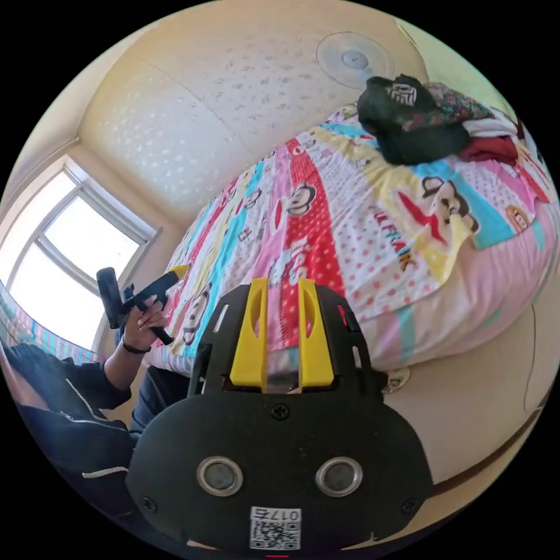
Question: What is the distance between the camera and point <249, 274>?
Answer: 0.393 m

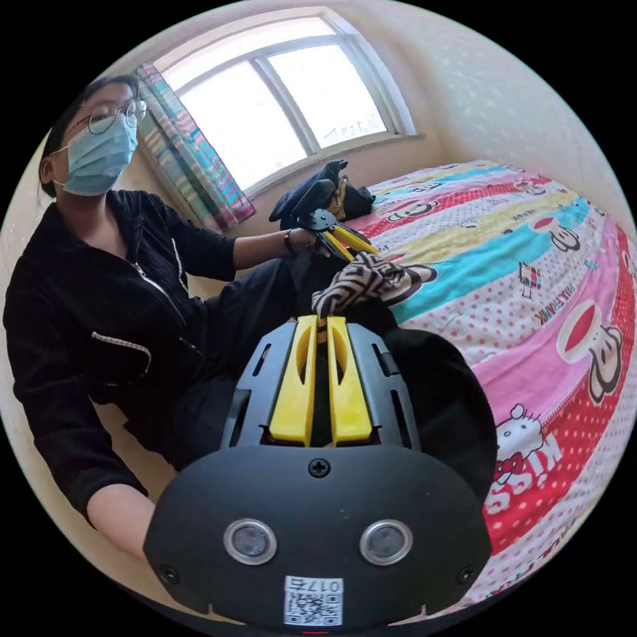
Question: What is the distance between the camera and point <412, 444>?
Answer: 0.052 m

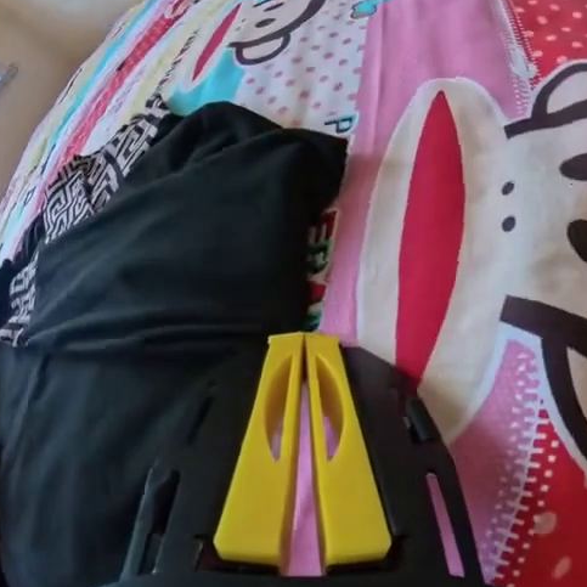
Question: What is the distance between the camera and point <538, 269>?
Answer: 0.105 m

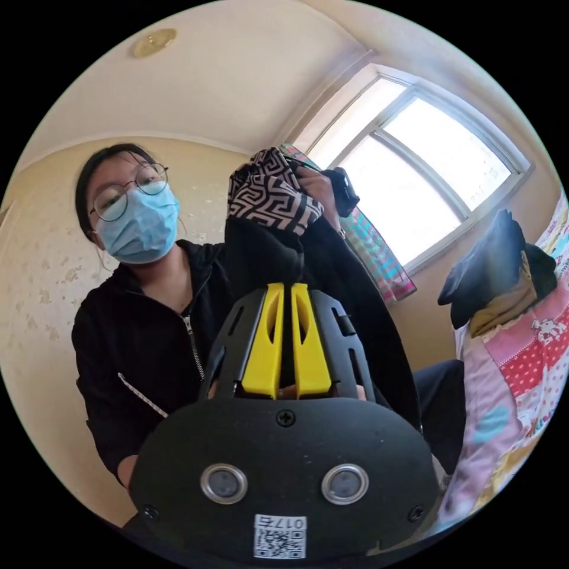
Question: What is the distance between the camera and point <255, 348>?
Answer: 0.074 m

